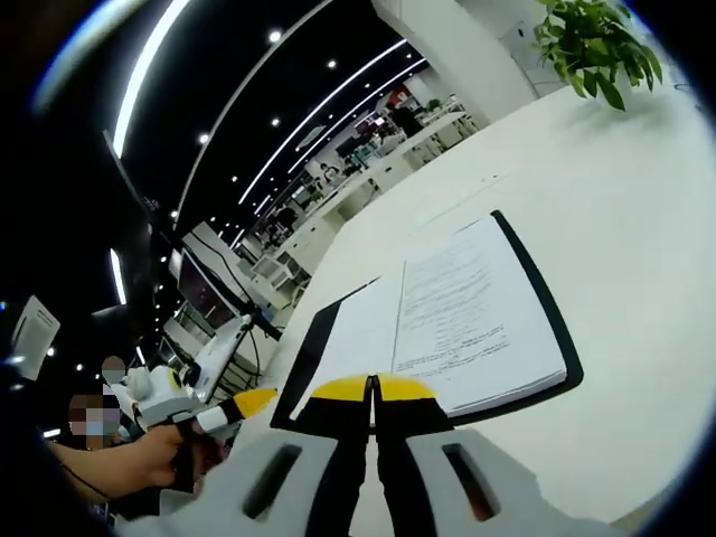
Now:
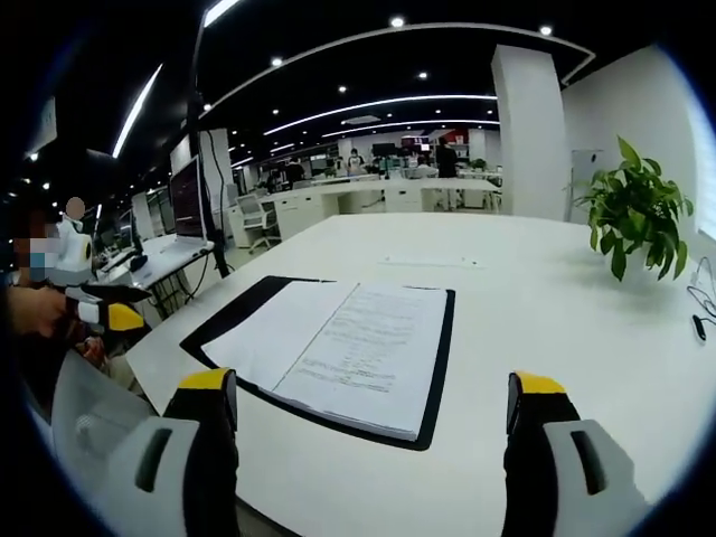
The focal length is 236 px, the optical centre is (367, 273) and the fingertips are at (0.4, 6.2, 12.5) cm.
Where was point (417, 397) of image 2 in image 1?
[541, 329]
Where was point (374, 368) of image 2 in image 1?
[477, 330]
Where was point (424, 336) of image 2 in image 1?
[501, 265]
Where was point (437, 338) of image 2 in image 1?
[516, 259]
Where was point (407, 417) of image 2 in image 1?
[548, 356]
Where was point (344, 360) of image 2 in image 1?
[440, 342]
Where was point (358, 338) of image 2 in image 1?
[439, 311]
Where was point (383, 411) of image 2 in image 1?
[518, 367]
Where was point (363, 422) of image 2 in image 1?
[504, 394]
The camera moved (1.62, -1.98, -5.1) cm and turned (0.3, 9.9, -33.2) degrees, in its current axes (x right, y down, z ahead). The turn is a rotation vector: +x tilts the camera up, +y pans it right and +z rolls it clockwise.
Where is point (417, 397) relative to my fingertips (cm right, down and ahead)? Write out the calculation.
In image 1: (541, 329)
Lens distortion: too large to triangulate
Estimated depth ≈ 23.3 cm
Right of the camera ≈ 5.6 cm
Down from the camera ≈ 13.8 cm
From the fingertips = (right, down, depth) − fingertips = (5.6, 13.8, 23.3) − (0.4, 6.2, 12.5) = (5.2, 7.6, 10.8) cm
Between the fingers? no
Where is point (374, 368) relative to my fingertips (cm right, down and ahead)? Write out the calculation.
In image 1: (477, 330)
Lens distortion: too large to triangulate
Estimated depth ≈ 28.3 cm
Right of the camera ≈ 0.8 cm
Down from the camera ≈ 12.0 cm
From the fingertips = (right, down, depth) − fingertips = (0.8, 12.0, 28.3) − (0.4, 6.2, 12.5) = (0.4, 5.8, 15.8) cm
Between the fingers? no
